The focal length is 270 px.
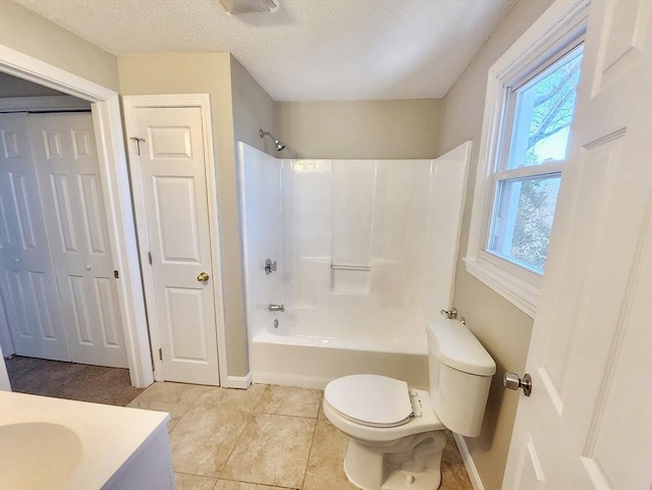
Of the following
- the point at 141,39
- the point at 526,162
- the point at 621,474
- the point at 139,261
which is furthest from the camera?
the point at 139,261

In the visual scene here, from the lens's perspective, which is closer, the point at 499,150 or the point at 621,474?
the point at 621,474

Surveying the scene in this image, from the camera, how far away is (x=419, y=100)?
2334 mm

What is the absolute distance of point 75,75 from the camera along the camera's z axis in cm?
143

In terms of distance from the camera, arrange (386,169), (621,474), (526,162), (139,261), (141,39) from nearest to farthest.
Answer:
(621,474) < (526,162) < (141,39) < (139,261) < (386,169)

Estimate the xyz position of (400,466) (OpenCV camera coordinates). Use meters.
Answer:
(0.39, 1.14, 1.37)

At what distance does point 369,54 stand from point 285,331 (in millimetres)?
2275

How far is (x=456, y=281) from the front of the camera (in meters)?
1.77

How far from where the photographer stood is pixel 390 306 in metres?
2.55

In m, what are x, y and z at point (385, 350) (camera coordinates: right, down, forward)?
(0.42, 0.74, 1.87)

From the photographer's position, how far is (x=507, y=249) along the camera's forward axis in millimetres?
1328

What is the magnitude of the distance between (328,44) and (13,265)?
9.44ft

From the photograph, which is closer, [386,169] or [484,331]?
[484,331]

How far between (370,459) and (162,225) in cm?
186

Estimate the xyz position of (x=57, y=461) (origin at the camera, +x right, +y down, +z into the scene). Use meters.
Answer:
(-0.70, 0.57, 0.70)

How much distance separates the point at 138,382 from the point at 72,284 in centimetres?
93

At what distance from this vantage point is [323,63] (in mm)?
1723

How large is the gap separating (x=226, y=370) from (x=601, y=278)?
2136 millimetres

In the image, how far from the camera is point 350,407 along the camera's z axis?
1.29m

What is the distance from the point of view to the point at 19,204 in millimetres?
2004

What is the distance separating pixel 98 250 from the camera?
1996mm

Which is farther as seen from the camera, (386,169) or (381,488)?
(386,169)

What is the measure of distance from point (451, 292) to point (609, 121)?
1.51 meters
